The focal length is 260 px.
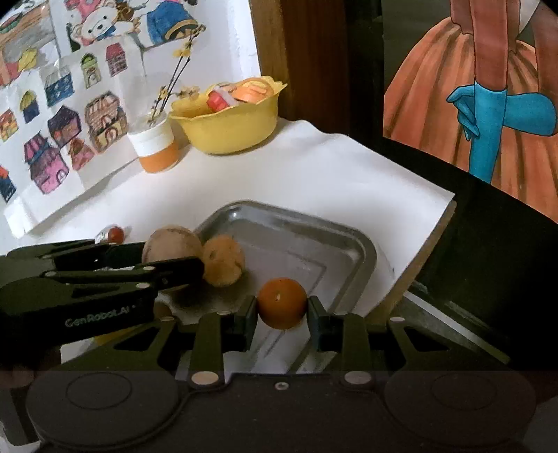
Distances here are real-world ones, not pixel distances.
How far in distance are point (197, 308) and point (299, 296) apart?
0.448 ft

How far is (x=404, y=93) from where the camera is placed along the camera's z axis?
47.9 centimetres

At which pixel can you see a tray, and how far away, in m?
(356,251), 0.240 m

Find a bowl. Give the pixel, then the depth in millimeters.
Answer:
(230, 129), 375 millimeters

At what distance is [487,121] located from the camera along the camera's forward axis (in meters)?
0.366

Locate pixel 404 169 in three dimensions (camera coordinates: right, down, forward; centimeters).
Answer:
(19.2, -11.0, 36.6)

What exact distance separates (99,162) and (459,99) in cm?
72.0

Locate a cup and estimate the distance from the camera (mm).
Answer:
(155, 146), 395 mm

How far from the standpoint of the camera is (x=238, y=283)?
0.820 feet

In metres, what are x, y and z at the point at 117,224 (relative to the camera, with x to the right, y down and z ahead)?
(-0.257, -0.024, 0.350)

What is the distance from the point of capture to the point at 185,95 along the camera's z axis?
374mm

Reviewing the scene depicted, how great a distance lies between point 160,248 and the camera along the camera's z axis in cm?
16.9

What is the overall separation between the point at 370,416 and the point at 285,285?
4.00 inches

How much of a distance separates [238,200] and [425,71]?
1.561 feet

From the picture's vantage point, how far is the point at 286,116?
0.503 meters

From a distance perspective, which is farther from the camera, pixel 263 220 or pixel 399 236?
pixel 263 220

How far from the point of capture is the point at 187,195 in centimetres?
37.5

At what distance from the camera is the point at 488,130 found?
14.82 inches

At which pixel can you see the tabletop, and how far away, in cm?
[314, 174], 36.7 cm

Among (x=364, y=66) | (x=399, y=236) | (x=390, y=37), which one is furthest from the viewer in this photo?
(x=364, y=66)

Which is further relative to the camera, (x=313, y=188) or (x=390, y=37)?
(x=390, y=37)
